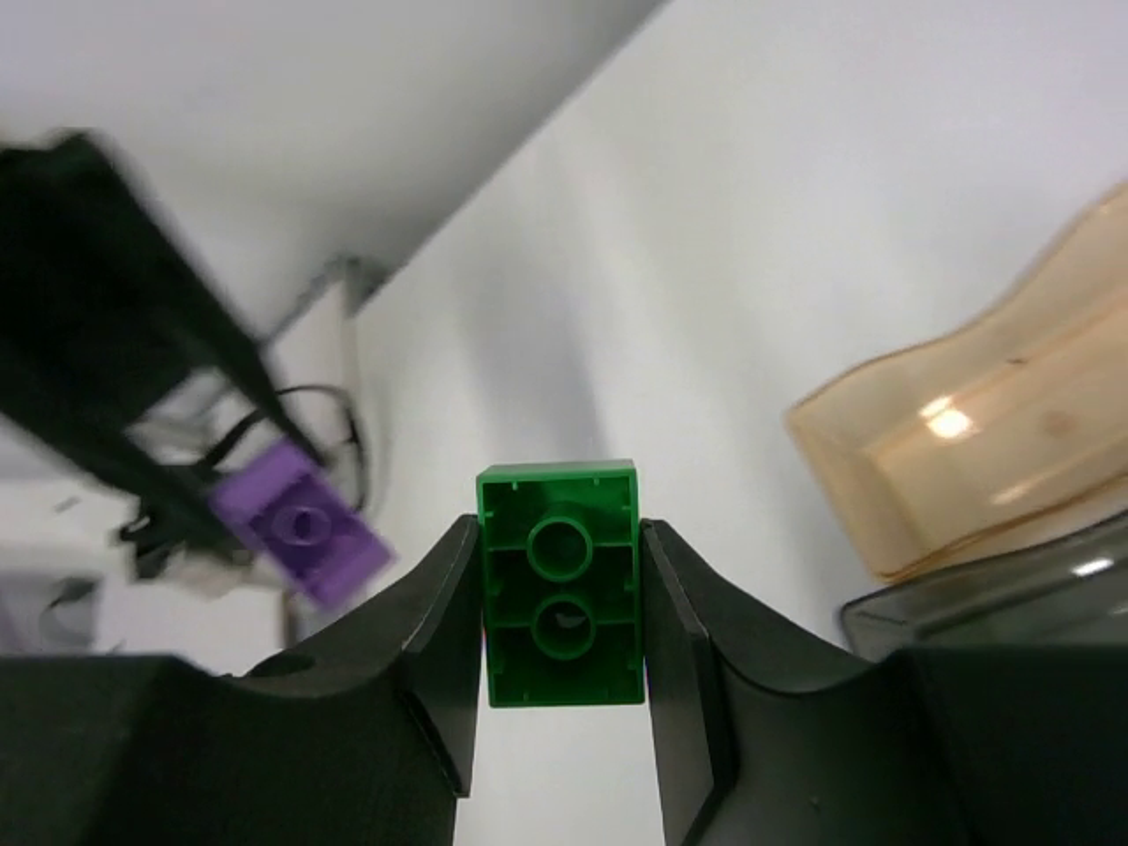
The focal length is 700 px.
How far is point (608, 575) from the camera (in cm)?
13.3
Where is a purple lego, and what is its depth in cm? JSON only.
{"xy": [275, 503], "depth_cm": 23.8}
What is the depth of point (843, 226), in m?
0.363
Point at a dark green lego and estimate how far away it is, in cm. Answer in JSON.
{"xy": [557, 520], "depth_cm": 12.8}
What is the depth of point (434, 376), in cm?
57.1
